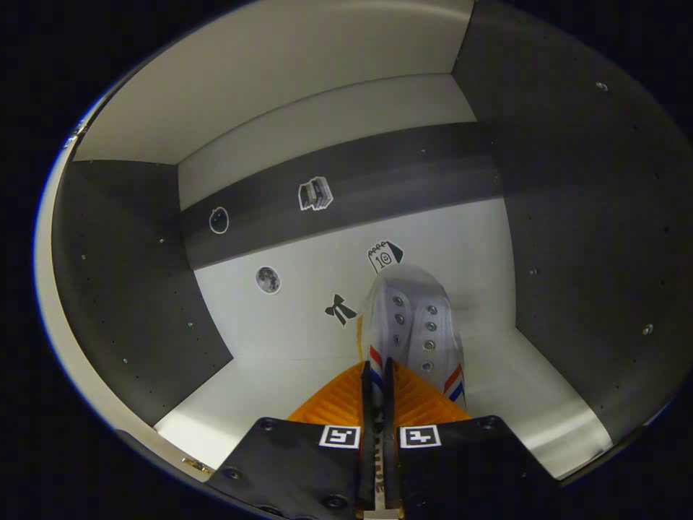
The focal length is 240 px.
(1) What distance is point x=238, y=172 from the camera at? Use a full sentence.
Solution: The z-distance from the camera to point x=238, y=172 is 28.5 cm.
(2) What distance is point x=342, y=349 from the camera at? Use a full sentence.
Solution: The z-distance from the camera to point x=342, y=349 is 29.5 cm.
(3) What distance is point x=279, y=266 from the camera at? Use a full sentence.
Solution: The z-distance from the camera to point x=279, y=266 is 29.3 cm.
